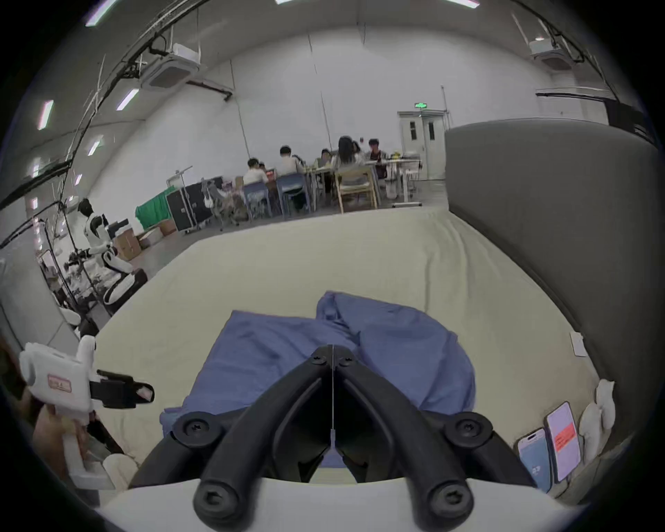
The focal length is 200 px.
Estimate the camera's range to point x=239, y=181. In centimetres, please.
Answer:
Point x=239, y=181 sits about 382.3 centimetres away.
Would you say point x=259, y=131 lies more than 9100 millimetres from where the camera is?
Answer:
no
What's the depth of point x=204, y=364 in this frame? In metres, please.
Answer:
Somewhere near 0.390 metres.
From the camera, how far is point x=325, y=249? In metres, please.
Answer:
Roughly 0.838 metres from the viewpoint.
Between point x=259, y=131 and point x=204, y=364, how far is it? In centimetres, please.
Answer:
Just about 638.4 centimetres.
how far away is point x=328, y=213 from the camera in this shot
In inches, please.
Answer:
The camera is 129.3 inches from point x=328, y=213.
